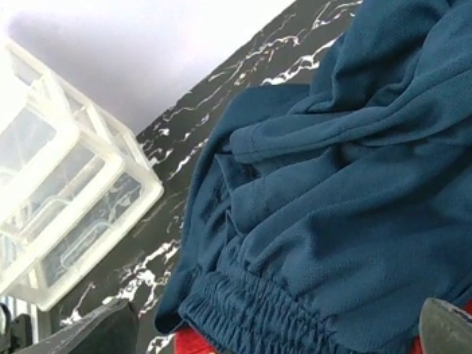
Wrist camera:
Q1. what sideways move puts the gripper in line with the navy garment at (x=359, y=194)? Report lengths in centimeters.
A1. Something like 4.0 cm right.

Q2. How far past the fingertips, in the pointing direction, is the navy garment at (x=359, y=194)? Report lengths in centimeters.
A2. 10.3 cm forward.

